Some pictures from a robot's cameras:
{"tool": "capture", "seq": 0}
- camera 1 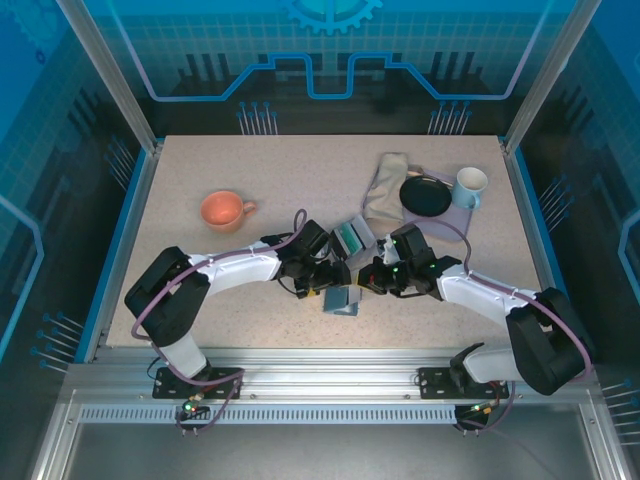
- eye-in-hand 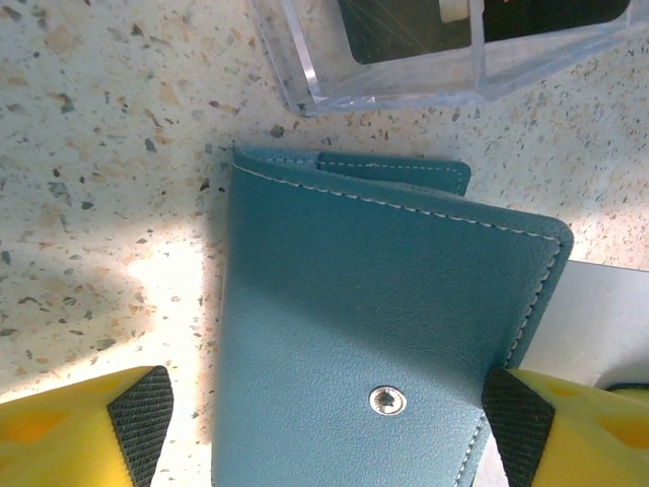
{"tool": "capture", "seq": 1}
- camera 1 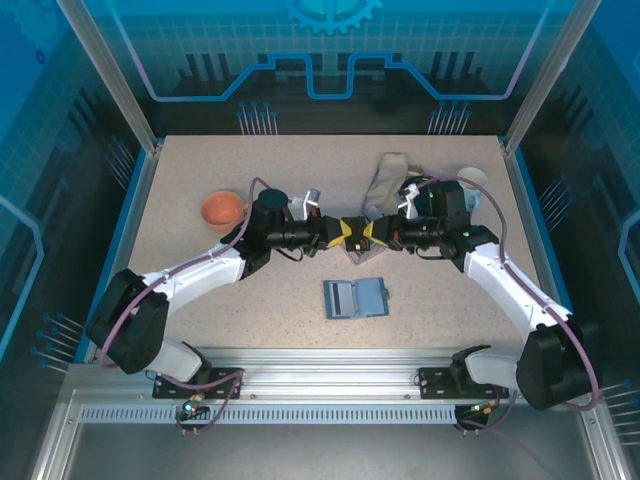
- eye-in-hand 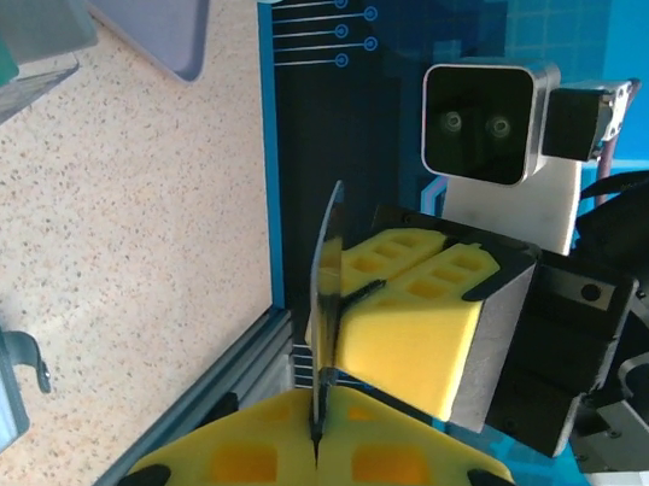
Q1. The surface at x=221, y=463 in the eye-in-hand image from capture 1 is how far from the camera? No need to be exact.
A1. I'd say 7 cm.

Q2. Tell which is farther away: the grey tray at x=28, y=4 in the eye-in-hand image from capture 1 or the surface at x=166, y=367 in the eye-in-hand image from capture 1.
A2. the surface at x=166, y=367 in the eye-in-hand image from capture 1

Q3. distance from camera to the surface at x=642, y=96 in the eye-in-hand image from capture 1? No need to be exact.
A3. It's 55 cm away.

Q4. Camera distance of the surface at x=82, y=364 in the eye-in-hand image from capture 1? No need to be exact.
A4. Roughly 32 cm from the viewpoint.

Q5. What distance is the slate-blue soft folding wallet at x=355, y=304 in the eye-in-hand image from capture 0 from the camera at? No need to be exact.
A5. Roughly 9 cm from the viewpoint.

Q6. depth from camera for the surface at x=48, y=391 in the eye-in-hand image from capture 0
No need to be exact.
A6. 7 cm, roughly.

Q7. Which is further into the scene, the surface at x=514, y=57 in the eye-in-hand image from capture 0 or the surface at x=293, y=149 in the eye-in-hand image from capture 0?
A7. The more distant is the surface at x=293, y=149 in the eye-in-hand image from capture 0.

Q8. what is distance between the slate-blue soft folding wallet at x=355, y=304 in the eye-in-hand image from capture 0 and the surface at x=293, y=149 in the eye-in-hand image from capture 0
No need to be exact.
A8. About 4 cm, straight-line.

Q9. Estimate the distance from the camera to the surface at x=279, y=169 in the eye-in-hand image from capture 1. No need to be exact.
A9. It's 70 cm away.

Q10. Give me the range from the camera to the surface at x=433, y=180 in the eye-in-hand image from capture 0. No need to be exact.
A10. It's 13 cm away.

